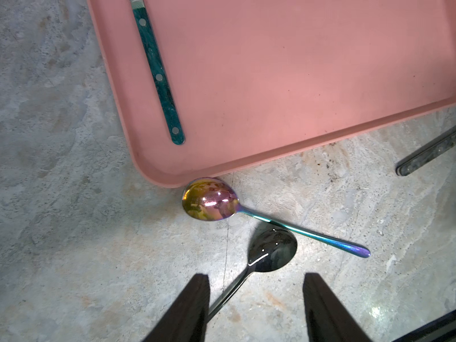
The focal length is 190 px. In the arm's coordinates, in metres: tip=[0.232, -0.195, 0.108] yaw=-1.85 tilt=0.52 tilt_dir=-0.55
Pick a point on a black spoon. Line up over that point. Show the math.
Black spoon: pixel (273, 250)
Spot straight below the gripper: (241, 228)
Offset right in the image ≈ 0.028 m
Offset up in the image ≈ -0.016 m
Image right, in the arm's axes = (cos(yaw), sin(yaw)) = (cos(-1.85), sin(-1.85)) = (-0.276, -0.961)
Image up, in the arm's axes = (-sin(yaw), cos(yaw)) = (0.961, -0.276)
Move = offset right × image right + offset up × image up = 0.028 × (-0.276, -0.961) + (-0.016) × (0.961, -0.276) = (-0.023, -0.022) m
New position = tip + move = (0.232, -0.195) + (-0.023, -0.022) = (0.209, -0.217) m
Length of the move = √((-0.023)² + (-0.022)²) = 0.032 m
Lined up already (within 0.02 m)? 0.032 ≥ 0.02, so no
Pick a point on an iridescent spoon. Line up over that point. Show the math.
Iridescent spoon: pixel (210, 200)
Spot straight below the gripper: (241, 228)
Offset right in the image ≈ -0.029 m
Offset up in the image ≈ 0.030 m
Image right, in the arm's axes = (cos(yaw), sin(yaw)) = (cos(-1.85), sin(-1.85)) = (-0.276, -0.961)
Image up, in the arm's axes = (-sin(yaw), cos(yaw)) = (0.961, -0.276)
Move = offset right × image right + offset up × image up = -0.029 × (-0.276, -0.961) + 0.030 × (0.961, -0.276) = (0.037, 0.020) m
New position = tip + move = (0.232, -0.195) + (0.037, 0.020) = (0.269, -0.175) m
Length of the move = √(0.037² + 0.020²) = 0.042 m
Lined up already (within 0.02 m)? 0.042 ≥ 0.02, so no
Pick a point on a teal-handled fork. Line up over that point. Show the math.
Teal-handled fork: pixel (159, 77)
Spot straight below the gripper: (241, 228)
Offset right in the image ≈ -0.078 m
Offset up in the image ≈ 0.137 m
Image right, in the arm's axes = (cos(yaw), sin(yaw)) = (cos(-1.85), sin(-1.85)) = (-0.276, -0.961)
Image up, in the arm's axes = (-sin(yaw), cos(yaw)) = (0.961, -0.276)
Move = offset right × image right + offset up × image up = -0.078 × (-0.276, -0.961) + 0.137 × (0.961, -0.276) = (0.153, 0.037) m
New position = tip + move = (0.232, -0.195) + (0.153, 0.037) = (0.385, -0.158) m
Length of the move = √(0.153² + 0.037²) = 0.157 m
Lined up already (within 0.02 m)? 0.157 ≥ 0.02, so no
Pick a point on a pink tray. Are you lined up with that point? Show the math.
Pink tray: pixel (311, 74)
Spot straight below the gripper: (241, 228)
Offset right in the image ≈ 0.075 m
Offset up in the image ≈ 0.153 m
Image right, in the arm's axes = (cos(yaw), sin(yaw)) = (cos(-1.85), sin(-1.85)) = (-0.276, -0.961)
Image up, in the arm's axes = (-sin(yaw), cos(yaw)) = (0.961, -0.276)
Move = offset right × image right + offset up × image up = 0.075 × (-0.276, -0.961) + 0.153 × (0.961, -0.276) = (0.126, -0.114) m
New position = tip + move = (0.232, -0.195) + (0.126, -0.114) = (0.358, -0.309) m
Length of the move = √(0.126² + (-0.114)²) = 0.170 m
Lined up (within 0.02 m)? 0.170 ≥ 0.02, so no
